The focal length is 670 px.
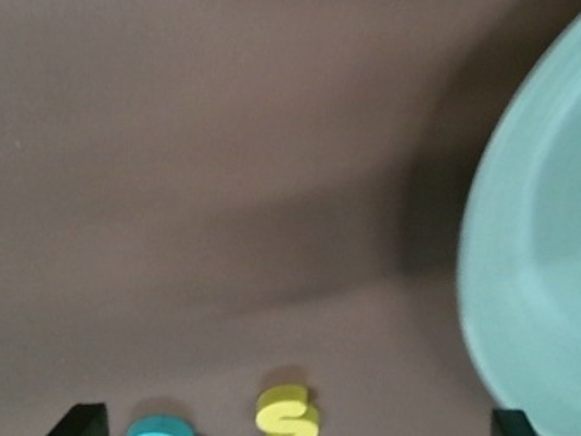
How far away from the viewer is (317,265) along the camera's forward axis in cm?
21.6

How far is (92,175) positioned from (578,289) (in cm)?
15.7

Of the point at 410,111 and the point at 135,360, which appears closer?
the point at 410,111

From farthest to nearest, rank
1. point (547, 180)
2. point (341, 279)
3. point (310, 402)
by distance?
point (310, 402) → point (341, 279) → point (547, 180)

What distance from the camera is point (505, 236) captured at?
19.7 centimetres

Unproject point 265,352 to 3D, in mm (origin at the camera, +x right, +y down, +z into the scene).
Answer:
(-8, 46, 234)

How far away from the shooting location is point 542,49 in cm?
17.9

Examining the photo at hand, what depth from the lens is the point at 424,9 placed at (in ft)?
0.570

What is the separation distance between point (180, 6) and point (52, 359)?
0.129 m

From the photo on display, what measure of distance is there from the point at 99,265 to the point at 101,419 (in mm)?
72

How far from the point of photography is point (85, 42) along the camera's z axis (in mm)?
179

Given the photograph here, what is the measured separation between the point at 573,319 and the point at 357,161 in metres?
0.093

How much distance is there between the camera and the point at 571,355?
223 mm

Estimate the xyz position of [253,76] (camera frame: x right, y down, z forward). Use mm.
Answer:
(-10, -39, 184)

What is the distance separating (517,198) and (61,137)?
13.3 centimetres

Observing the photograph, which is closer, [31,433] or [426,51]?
[426,51]

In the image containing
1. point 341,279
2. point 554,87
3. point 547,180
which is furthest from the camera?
point 341,279

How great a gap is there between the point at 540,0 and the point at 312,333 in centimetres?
12.8

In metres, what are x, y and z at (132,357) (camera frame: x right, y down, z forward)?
(-0.053, 0.047, 0.234)

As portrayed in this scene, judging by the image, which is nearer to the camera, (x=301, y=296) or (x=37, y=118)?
(x=37, y=118)

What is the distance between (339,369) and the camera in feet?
0.780

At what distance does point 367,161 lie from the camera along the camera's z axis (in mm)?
197

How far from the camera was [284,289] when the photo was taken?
0.723ft
